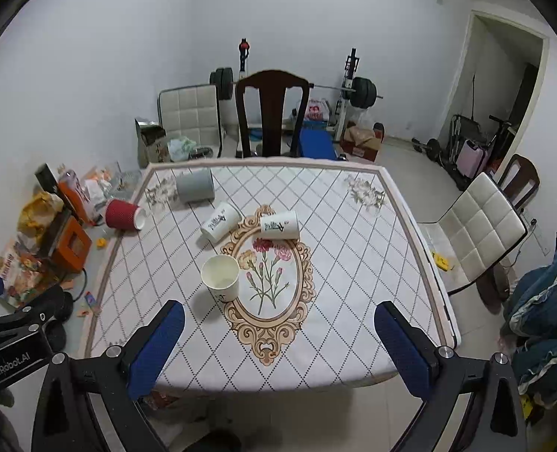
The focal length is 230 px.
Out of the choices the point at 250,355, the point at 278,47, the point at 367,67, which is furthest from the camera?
the point at 367,67

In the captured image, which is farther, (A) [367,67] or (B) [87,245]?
(A) [367,67]

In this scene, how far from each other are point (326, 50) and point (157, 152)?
1875 mm

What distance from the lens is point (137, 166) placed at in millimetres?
1092

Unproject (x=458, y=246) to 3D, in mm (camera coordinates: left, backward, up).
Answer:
(-936, -924, -94)

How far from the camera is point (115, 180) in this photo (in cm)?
68.8

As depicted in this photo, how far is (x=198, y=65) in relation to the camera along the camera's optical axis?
1765 millimetres

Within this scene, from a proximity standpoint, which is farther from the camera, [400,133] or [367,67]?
[400,133]

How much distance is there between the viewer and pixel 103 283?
45.2 centimetres

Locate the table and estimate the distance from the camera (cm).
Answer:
[354, 318], 44.7 cm

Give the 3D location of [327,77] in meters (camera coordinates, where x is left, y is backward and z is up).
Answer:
(-0.503, -1.997, 1.557)

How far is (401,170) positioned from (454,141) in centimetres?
111.5

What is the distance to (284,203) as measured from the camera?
66.1 cm

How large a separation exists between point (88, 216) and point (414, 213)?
7.132 feet

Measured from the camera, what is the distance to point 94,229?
0.565 metres

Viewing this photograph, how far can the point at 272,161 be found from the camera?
2.605ft

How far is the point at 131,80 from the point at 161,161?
52.4 cm

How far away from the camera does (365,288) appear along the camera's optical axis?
1.627 ft
